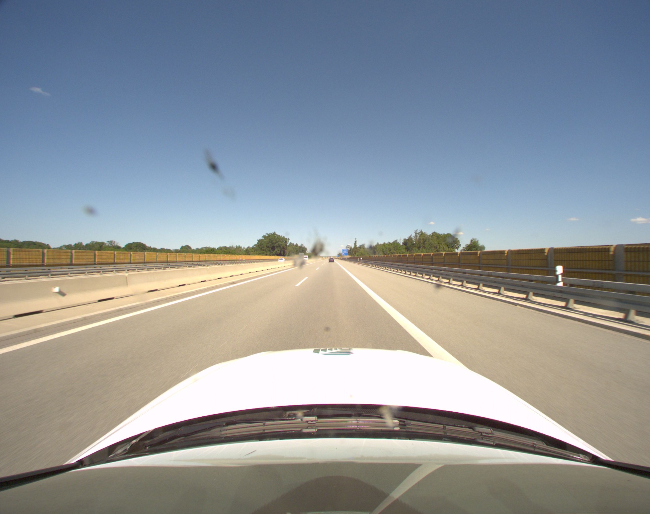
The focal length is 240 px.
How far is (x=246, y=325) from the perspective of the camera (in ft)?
17.9

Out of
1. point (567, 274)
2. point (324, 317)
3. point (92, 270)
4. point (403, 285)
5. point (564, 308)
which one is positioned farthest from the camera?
point (92, 270)

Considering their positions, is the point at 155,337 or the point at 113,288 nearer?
the point at 155,337

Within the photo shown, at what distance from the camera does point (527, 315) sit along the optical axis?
614 centimetres

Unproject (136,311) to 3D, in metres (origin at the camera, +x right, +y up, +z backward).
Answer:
(-5.71, -1.62, -7.20)

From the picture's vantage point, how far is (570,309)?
254 inches

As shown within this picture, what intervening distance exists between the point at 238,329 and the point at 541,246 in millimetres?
10503

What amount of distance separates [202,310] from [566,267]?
1167 centimetres

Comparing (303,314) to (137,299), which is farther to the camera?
(137,299)

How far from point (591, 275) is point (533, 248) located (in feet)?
7.50

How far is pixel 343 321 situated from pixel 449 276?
9423mm

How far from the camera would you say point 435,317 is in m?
6.03

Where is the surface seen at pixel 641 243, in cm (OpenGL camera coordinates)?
(780, 29, -608)

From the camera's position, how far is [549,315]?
6138mm

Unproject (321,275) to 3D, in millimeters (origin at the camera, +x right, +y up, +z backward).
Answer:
(-692, -1688, -20814)

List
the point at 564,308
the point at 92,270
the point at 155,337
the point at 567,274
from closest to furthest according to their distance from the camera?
1. the point at 155,337
2. the point at 564,308
3. the point at 567,274
4. the point at 92,270

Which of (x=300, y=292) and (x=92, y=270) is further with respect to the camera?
(x=92, y=270)

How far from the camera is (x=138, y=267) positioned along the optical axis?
26.2 meters

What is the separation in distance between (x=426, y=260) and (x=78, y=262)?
30.0 meters

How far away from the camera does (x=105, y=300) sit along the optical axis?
794 centimetres

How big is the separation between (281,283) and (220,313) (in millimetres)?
7532

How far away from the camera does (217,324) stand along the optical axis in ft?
18.5

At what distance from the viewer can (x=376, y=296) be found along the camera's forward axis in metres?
9.43
